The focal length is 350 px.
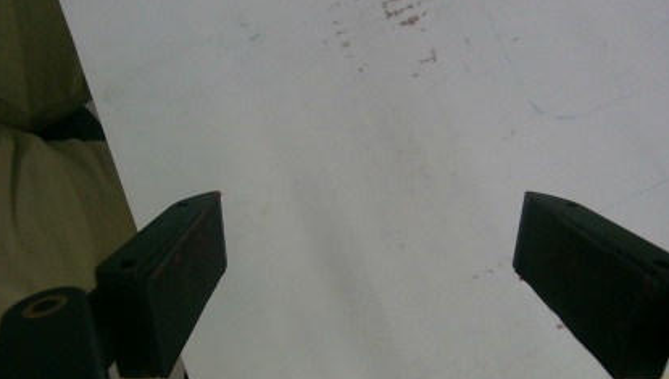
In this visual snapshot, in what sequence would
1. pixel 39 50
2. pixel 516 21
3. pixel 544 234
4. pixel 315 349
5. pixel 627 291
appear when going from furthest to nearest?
pixel 39 50
pixel 516 21
pixel 315 349
pixel 544 234
pixel 627 291

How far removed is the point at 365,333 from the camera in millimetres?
236

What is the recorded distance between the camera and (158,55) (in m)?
0.25

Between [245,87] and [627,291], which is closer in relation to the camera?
[627,291]

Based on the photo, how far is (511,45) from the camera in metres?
0.27

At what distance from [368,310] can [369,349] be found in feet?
0.08

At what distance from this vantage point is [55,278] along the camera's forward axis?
12.19 inches

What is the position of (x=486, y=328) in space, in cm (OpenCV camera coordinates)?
(10.5, 9.6, 24.1)

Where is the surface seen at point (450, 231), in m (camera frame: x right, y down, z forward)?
(0.083, 0.030, 0.249)

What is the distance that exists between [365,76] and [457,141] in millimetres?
83

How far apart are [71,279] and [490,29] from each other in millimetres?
416

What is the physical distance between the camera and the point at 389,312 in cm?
23.9

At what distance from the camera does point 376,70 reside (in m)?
0.26

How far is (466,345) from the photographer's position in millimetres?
238

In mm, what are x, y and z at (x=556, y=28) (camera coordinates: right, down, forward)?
(177, -128, 275)

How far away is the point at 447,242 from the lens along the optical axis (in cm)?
24.7

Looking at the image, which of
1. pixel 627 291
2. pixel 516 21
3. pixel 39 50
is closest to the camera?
pixel 627 291

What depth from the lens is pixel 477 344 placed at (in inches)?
9.41

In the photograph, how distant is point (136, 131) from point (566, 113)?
0.32m

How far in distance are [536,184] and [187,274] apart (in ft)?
0.84

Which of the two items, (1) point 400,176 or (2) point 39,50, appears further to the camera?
(2) point 39,50

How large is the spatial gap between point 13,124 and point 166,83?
249 millimetres
